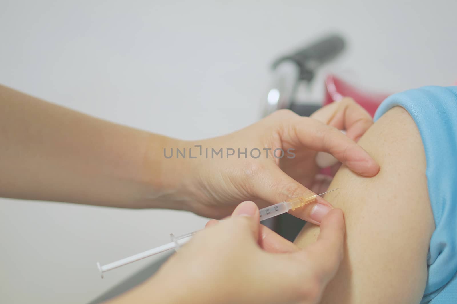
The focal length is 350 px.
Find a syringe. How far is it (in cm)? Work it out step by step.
Position in the image: (186, 237)
Edge pixels: (98, 268), (336, 188)
Apparent size = √((336 - 98)² + (268 - 188)²) = 251 px
Actual size ≈ 16.0 cm
Depth = focal length · actual size / apparent size = 350 · 16.0 / 251 = 22.3 cm
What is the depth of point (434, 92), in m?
0.23
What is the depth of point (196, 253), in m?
0.16
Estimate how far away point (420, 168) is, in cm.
21.8
